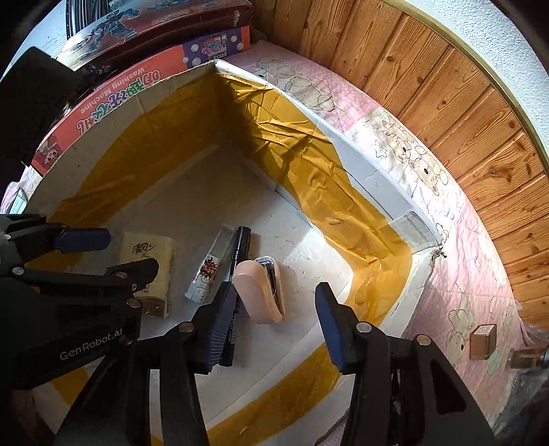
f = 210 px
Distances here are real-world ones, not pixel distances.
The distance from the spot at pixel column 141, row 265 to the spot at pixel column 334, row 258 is 179 millimetres.
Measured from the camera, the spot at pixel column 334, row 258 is 214 millimetres away.
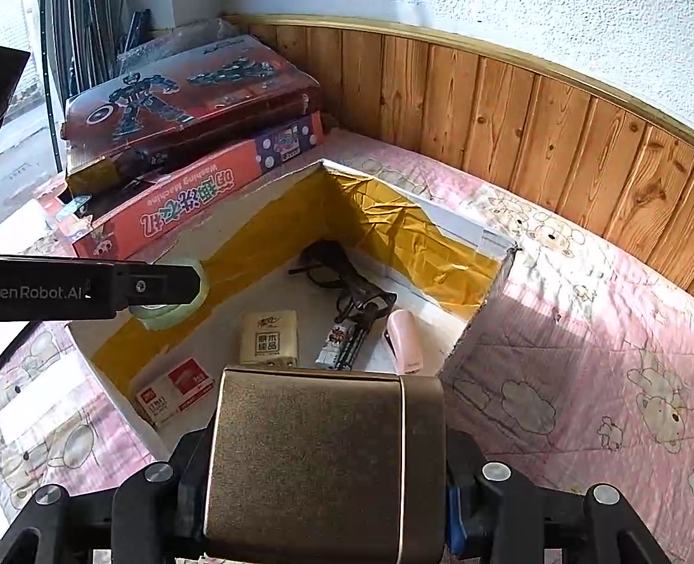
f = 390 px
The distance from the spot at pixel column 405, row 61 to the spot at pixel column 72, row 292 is 650 millimetres.
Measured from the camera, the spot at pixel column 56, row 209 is 454 millimetres away.
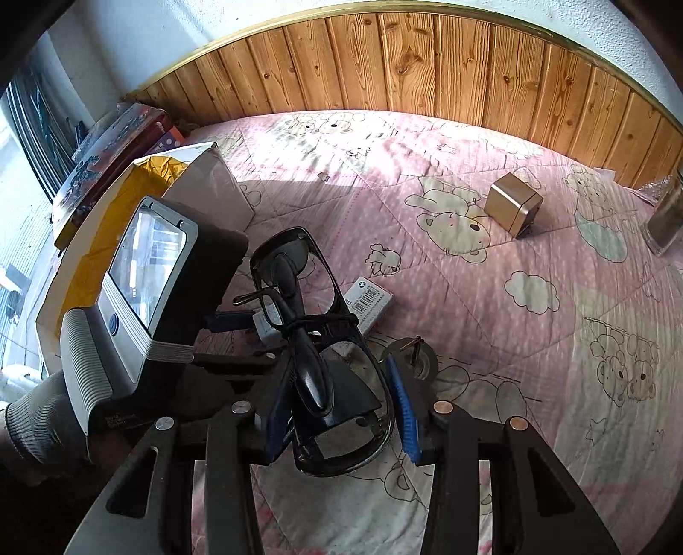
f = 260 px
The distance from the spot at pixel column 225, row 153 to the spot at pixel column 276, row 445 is 530 millimetres.
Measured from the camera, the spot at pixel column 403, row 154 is 329 millimetres away.
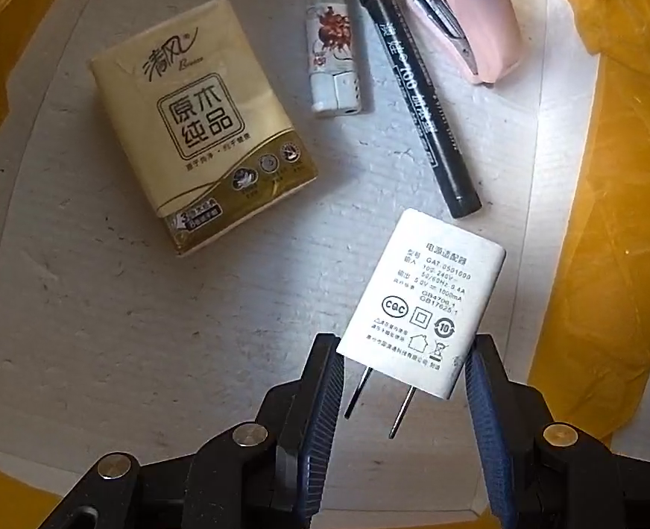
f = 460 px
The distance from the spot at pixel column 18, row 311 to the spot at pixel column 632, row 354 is 217 millimetres.
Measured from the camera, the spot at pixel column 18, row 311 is 141 millimetres away.
